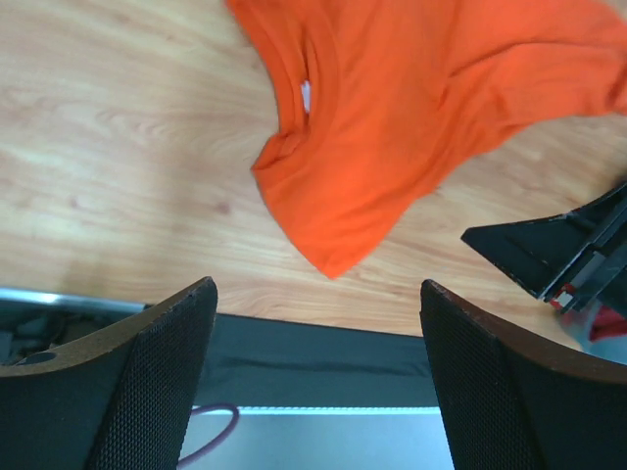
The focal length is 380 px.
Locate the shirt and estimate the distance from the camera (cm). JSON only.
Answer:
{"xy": [335, 220], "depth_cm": 42.7}

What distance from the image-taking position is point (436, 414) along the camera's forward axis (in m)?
0.609

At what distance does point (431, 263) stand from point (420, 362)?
0.517 ft

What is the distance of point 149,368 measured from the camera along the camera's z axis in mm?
92

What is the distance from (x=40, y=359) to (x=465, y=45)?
491 mm

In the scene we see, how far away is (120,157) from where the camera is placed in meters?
0.341

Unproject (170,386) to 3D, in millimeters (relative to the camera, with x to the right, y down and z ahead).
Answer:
(-42, 41, 106)

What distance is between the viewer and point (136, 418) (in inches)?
3.41

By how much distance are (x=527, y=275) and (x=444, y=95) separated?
0.251 m

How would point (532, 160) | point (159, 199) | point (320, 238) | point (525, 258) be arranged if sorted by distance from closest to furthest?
point (525, 258) → point (159, 199) → point (320, 238) → point (532, 160)

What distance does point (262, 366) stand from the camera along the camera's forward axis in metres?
0.460

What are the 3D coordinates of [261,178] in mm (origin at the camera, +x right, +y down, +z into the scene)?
(-60, -60, 387)

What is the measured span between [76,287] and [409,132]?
14.86 inches

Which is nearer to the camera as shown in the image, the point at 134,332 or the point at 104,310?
the point at 134,332

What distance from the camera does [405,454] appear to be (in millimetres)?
617

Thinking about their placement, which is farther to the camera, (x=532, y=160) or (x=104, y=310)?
(x=532, y=160)

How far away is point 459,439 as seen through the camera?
4.25 inches

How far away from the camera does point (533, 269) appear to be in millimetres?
276
